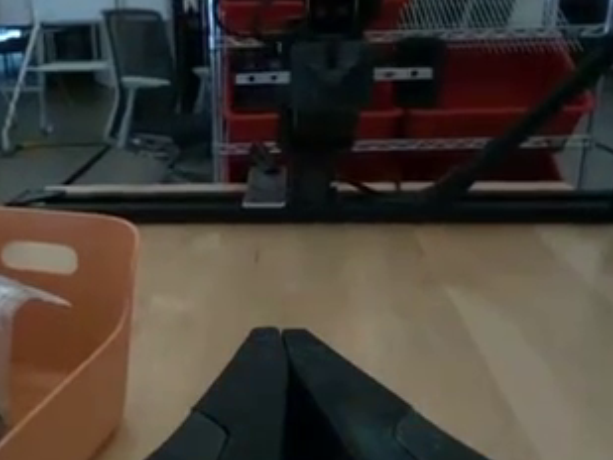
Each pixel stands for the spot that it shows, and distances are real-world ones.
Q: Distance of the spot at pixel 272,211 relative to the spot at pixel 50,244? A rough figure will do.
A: About 38 centimeters.
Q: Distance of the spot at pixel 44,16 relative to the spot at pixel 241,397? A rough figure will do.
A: About 507 centimeters.
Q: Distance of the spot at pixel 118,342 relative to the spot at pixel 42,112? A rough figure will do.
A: About 487 centimeters.
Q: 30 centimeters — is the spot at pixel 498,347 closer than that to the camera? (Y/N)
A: N.
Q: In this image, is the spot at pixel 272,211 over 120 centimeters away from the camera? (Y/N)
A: N.
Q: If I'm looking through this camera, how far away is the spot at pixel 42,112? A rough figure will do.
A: About 471 centimeters.
